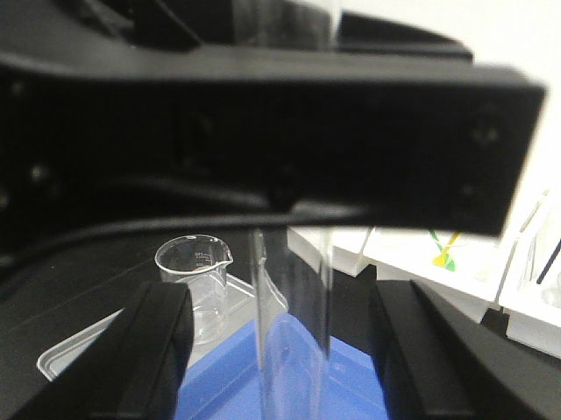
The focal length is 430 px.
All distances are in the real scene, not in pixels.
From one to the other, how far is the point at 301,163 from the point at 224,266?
16.24 inches

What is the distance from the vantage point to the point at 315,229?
7.1cm

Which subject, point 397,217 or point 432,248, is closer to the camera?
point 397,217

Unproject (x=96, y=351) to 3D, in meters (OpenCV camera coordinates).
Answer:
(-0.035, 0.029, 0.082)

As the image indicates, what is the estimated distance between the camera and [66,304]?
1.830 feet

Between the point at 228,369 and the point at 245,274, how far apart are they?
205 millimetres

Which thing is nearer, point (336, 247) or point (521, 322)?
point (521, 322)

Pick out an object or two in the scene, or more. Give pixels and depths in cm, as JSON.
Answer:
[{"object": "blue tray", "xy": [223, 388], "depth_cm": 41.4}]

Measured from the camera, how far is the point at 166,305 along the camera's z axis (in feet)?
0.322

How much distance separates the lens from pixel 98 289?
58.9 cm

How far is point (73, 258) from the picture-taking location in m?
0.657

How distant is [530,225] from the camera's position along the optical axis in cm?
52.4

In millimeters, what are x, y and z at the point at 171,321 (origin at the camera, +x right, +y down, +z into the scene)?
(-23, 27, 93)

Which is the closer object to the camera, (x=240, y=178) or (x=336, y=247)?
(x=240, y=178)

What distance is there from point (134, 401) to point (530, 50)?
65.6 centimetres

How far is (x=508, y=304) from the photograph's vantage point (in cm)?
45.7

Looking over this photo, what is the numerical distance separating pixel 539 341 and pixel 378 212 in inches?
19.37

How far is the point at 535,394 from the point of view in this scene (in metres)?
0.061
